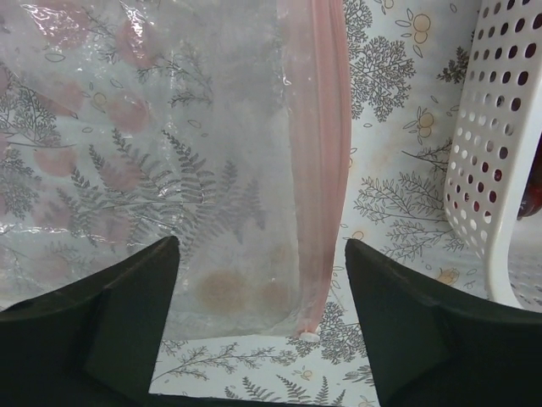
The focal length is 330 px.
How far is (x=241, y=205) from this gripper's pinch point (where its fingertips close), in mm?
88

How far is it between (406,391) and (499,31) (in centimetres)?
18.2

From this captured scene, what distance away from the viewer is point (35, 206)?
0.728 ft

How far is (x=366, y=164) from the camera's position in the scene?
231mm

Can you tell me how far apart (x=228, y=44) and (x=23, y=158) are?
0.489 feet

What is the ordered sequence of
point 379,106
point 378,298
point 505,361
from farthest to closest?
point 379,106 > point 378,298 > point 505,361

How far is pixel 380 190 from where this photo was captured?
239 mm

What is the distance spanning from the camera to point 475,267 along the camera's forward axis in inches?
10.64

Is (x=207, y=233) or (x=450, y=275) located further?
(x=450, y=275)

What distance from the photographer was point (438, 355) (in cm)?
7.3

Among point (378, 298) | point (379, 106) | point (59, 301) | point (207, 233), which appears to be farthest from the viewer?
point (207, 233)

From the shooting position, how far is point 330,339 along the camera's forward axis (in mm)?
284

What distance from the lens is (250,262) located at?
0.823ft

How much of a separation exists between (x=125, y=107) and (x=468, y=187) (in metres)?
0.213

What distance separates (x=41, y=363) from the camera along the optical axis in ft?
0.199

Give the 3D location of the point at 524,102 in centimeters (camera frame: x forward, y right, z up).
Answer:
(14.1, 11.2, 4.5)

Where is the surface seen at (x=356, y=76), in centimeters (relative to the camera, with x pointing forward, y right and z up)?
(20.9, 5.8, 8.2)

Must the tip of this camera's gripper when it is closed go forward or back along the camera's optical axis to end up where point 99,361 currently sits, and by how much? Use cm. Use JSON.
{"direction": "back", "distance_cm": 6.8}

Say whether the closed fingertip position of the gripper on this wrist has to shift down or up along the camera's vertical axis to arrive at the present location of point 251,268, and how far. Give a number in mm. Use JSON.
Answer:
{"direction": "down", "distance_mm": 29}

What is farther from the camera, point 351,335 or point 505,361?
point 351,335

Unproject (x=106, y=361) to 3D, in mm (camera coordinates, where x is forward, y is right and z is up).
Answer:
(85, -41, -40)

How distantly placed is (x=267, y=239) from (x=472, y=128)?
5.83 inches

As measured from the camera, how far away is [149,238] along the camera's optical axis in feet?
0.778

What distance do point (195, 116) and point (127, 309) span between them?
142mm

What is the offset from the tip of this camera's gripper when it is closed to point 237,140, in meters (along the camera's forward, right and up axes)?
(0.068, -0.016, 0.061)

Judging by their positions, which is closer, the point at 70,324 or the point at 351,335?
the point at 70,324

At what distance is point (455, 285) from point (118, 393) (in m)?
0.272
